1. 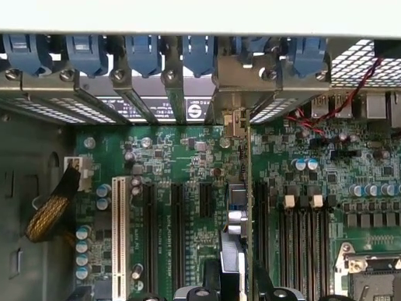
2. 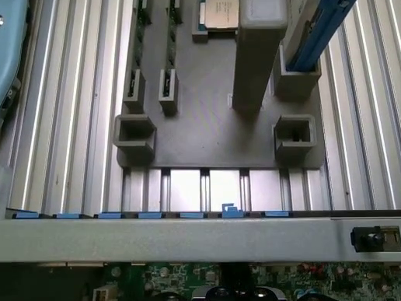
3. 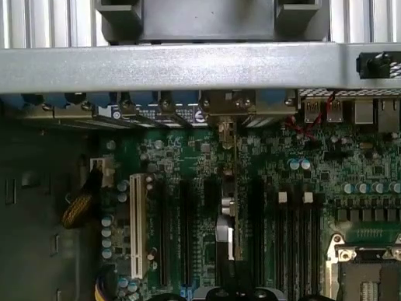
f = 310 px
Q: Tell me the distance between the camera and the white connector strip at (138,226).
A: 259 millimeters.
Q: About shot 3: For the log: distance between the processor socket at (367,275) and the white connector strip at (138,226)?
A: 199 millimeters.
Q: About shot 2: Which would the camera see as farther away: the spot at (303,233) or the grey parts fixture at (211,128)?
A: The grey parts fixture at (211,128).
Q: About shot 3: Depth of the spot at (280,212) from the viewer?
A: 258 millimeters.
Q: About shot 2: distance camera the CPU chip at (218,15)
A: 335 millimeters.
